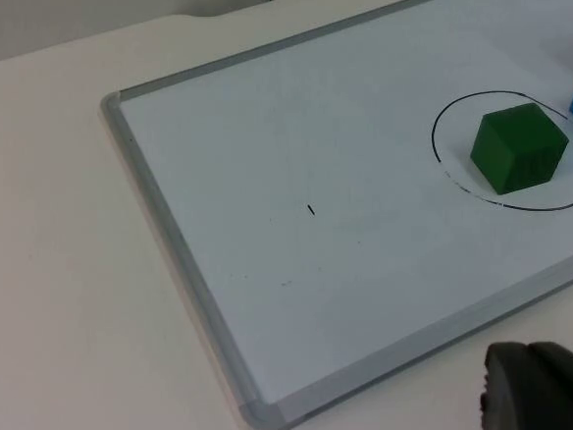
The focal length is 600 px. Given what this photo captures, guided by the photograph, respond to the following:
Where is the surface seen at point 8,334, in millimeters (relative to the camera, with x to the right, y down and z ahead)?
(-203, 87, 443)

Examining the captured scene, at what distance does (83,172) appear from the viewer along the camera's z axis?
55.4cm

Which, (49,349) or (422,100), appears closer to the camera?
(49,349)

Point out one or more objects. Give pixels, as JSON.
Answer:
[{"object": "ring", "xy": [441, 122]}]

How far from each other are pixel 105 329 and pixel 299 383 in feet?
0.488

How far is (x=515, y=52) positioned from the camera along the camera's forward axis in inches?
25.21

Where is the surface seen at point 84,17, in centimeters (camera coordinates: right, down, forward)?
(-22.8, -22.4, 69.1)

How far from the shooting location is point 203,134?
0.578m

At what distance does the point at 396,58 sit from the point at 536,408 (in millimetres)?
593

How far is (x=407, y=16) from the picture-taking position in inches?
27.41

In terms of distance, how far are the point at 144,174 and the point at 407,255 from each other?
246 millimetres

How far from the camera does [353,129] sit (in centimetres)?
57.3

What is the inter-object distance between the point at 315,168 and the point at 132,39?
0.984 ft

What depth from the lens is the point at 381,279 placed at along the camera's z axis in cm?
45.9

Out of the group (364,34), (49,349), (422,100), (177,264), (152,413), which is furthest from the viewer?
(364,34)

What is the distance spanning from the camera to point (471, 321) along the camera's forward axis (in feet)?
1.421

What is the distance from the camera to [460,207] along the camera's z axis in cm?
50.3
